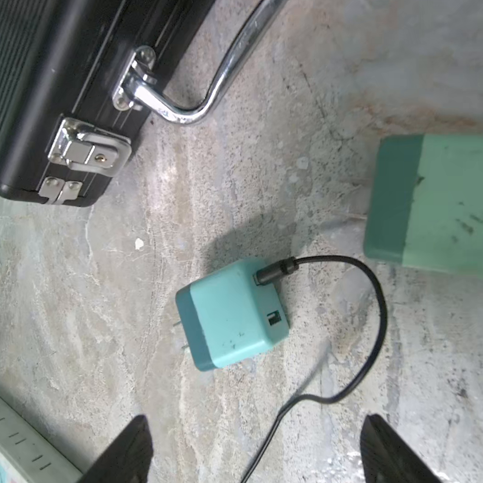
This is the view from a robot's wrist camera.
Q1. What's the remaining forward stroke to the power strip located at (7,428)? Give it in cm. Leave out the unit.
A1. 12.3

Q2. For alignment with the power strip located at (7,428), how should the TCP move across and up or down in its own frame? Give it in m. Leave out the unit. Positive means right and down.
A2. [-0.224, 0.169]

